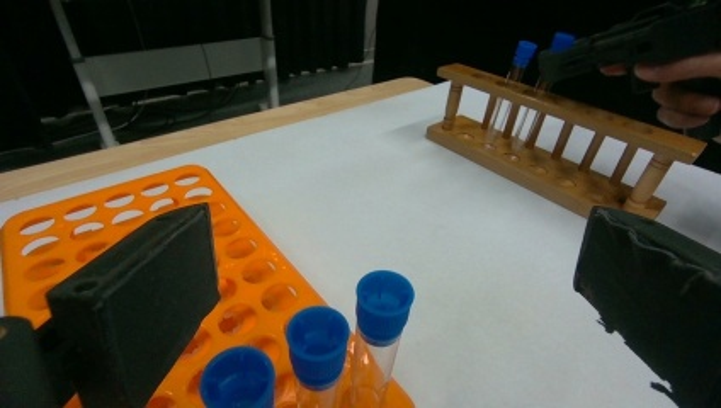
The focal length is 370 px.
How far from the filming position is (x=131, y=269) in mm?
61

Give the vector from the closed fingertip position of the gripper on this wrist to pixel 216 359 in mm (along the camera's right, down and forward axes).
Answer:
(-43, 28, -29)

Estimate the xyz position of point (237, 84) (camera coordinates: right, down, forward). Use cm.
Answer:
(-73.3, -71.8, 218.8)

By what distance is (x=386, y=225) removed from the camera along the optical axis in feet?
1.037

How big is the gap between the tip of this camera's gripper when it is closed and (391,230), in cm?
19.9

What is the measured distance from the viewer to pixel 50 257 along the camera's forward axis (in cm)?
20.1

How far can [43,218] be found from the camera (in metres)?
0.228

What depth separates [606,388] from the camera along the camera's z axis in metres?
0.209

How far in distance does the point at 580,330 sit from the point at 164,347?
0.840 feet

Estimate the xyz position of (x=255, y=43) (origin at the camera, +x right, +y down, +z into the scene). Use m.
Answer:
(-0.488, -0.754, 1.715)

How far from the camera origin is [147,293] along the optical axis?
0.063 m

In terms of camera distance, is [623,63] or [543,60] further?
[543,60]

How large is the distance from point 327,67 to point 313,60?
0.417 ft

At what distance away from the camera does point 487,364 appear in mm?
217

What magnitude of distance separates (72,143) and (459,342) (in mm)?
1957

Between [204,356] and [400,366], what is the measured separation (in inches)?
4.30

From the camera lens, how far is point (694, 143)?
0.282 m

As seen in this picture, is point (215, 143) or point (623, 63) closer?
point (623, 63)

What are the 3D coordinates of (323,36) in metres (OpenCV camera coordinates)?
(-0.240, -1.104, 2.413)

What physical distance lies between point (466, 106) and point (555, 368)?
16.11 inches

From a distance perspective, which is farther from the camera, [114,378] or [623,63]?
[623,63]

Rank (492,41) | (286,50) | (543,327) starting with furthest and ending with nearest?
(286,50) > (492,41) > (543,327)

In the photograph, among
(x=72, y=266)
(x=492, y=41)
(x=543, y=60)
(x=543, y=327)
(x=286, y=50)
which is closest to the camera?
(x=72, y=266)

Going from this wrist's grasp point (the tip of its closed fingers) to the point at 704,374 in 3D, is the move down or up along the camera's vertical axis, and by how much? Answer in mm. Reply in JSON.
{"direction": "down", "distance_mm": 19}

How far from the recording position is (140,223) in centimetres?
23.0

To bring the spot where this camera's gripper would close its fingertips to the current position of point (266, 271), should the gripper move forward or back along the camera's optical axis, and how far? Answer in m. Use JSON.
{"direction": "forward", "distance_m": 0.098}

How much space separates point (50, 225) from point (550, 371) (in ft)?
1.070
